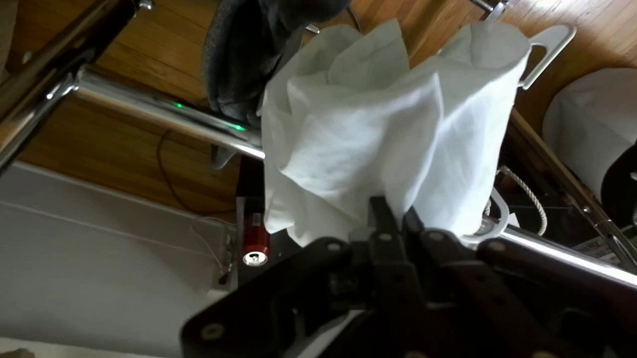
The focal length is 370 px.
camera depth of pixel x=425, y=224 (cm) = 15.9
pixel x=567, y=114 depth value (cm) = 117.9
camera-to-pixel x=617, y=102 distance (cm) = 104.9
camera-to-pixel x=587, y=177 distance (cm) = 112.4
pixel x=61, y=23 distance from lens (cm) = 96.5
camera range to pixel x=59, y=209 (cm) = 120.3
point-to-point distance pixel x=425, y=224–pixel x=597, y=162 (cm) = 120.2
